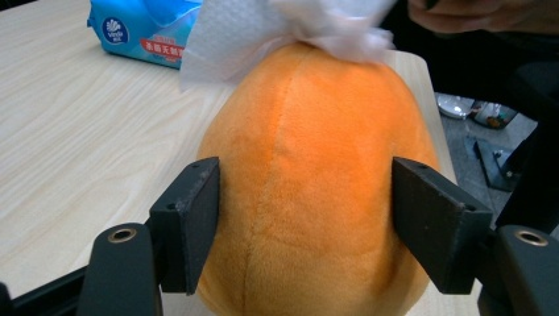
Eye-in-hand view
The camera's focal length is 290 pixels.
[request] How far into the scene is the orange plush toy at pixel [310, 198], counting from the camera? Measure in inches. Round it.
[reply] 3 inches
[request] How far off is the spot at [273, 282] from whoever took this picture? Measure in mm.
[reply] 76 millimeters
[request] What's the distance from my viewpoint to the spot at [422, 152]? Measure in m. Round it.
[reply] 0.11 meters
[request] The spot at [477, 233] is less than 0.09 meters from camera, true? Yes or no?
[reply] yes
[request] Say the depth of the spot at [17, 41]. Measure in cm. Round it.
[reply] 35 centimeters
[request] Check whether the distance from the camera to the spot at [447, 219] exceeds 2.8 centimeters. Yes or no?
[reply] yes
